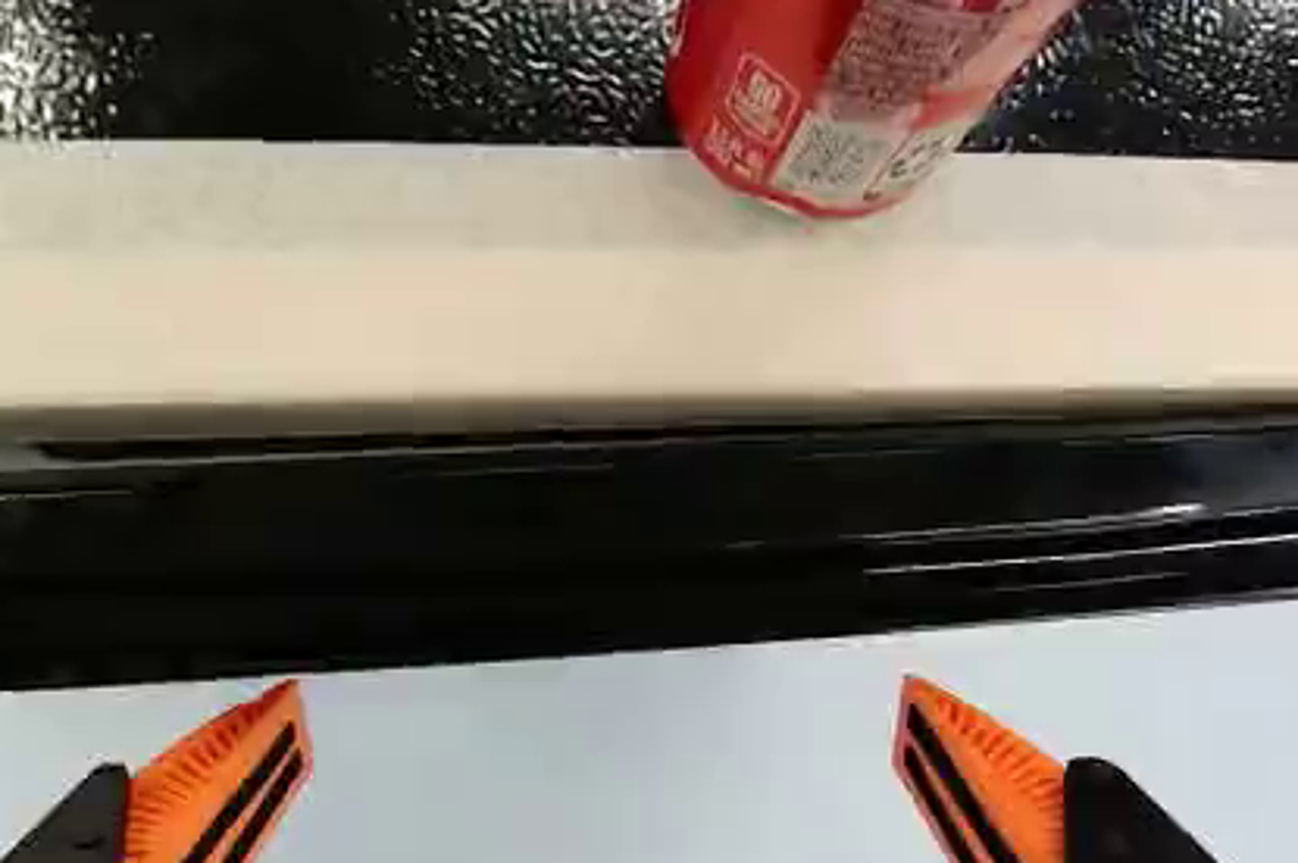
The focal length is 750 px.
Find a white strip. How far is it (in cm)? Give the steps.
Pixel: (211, 286)
Edge pixels: (559, 152), (564, 421)
Size in pixels = √((564 − 559)² + (421 − 152)²) = 269 px
Physical size ≈ 5.2 cm
Depth = focal length × physical size / size in pixels = 750 × 5.2 / 269 = 14.5 cm
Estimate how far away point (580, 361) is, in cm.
13.8
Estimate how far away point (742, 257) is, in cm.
14.3
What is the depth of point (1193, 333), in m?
0.15
